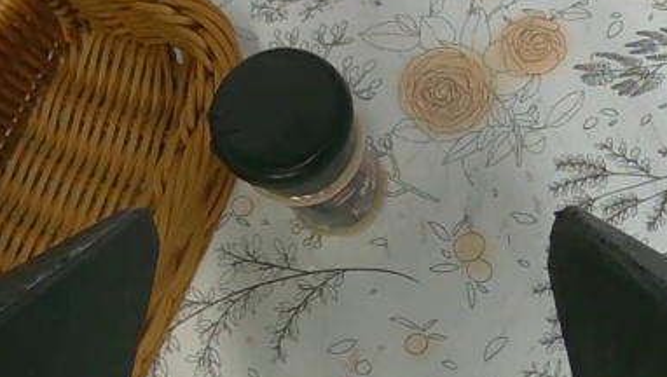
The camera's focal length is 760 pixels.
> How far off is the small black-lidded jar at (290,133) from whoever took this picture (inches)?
8.2 in
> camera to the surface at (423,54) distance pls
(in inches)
12.5 in
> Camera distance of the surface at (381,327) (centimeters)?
29.7 cm
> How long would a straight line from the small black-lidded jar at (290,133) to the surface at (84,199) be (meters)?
0.146 m
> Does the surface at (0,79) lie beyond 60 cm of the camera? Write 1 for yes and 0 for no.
0
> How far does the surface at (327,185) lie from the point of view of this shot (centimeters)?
22.6 cm
